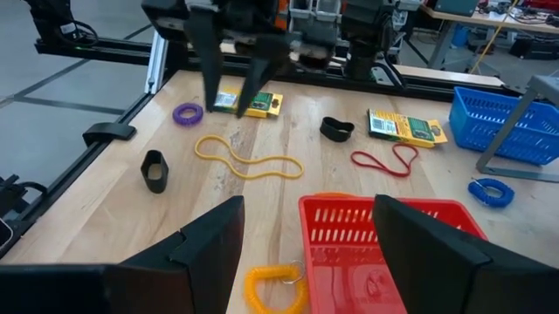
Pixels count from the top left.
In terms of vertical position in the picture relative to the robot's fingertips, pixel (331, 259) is further down.
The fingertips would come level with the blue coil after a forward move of 22.3 cm.
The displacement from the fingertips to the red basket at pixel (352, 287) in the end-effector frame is 5.2 cm to the right, 13.6 cm down and 9.4 cm forward.
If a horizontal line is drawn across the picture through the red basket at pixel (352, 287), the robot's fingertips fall above it.
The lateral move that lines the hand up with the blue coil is 23.8 cm to the right.
